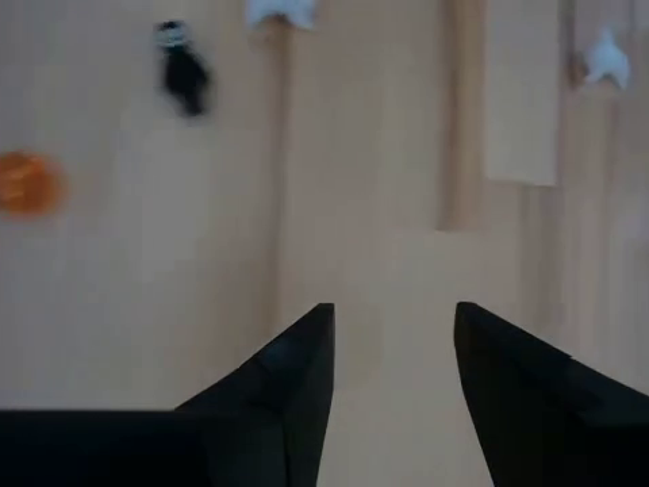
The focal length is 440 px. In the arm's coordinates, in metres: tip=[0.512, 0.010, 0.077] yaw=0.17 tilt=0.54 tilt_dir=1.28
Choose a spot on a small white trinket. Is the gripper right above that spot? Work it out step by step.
Small white trinket: at (607, 62)
Spot straight below the gripper: (329, 310)
Gap right in the picture ≈ 0.141 m
Gap up in the picture ≈ 0.125 m
Picture right, in the arm's axes = (cos(yaw), sin(yaw)) = (cos(0.17), sin(0.17)) = (0.986, 0.169)
Picture up, in the arm's axes = (-sin(yaw), cos(yaw)) = (-0.169, 0.986)
Move = gap right * picture right + gap up * picture up = 0.141 * (0.986, 0.169) + 0.125 * (-0.169, 0.986) = (0.118, 0.147) m
New position = tip + move = (0.512, 0.010) + (0.118, 0.147) = (0.630, 0.157) m
Length of the move = sqrt(0.118^2 + 0.147^2) = 0.189 m
Lined up (within 0.02 m)? 0.189 >= 0.02, so no
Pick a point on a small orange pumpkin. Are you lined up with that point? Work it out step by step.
Small orange pumpkin: at (20, 181)
Spot straight below the gripper: (329, 310)
Gap right in the picture ≈ -0.113 m
Gap up in the picture ≈ 0.046 m
Picture right, in the arm's axes = (cos(yaw), sin(yaw)) = (cos(0.17), sin(0.17)) = (0.986, 0.169)
Picture up, in the arm's axes = (-sin(yaw), cos(yaw)) = (-0.169, 0.986)
Move = gap right * picture right + gap up * picture up = -0.113 * (0.986, 0.169) + 0.046 * (-0.169, 0.986) = (-0.119, 0.026) m
New position = tip + move = (0.512, 0.010) + (-0.119, 0.026) = (0.393, 0.036) m
Length of the move = sqrt((-0.119)^2 + 0.026^2) = 0.122 m
Lined up (within 0.02 m)? 0.122 >= 0.02, so no
